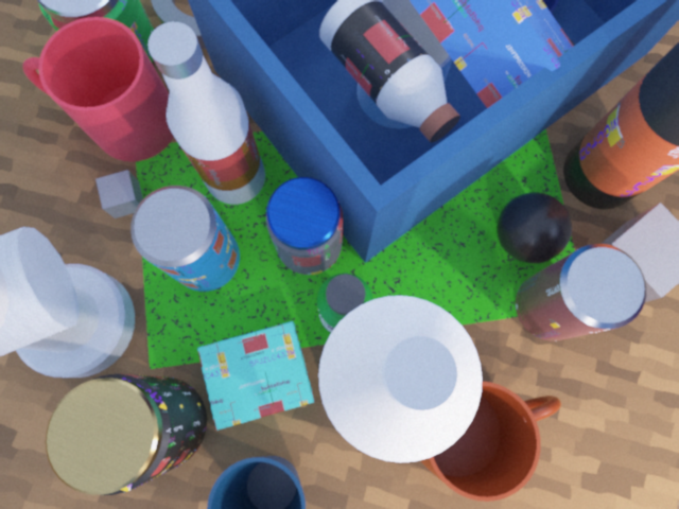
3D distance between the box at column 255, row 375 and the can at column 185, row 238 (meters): 0.147
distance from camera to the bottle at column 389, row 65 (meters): 0.438
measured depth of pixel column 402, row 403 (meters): 0.234
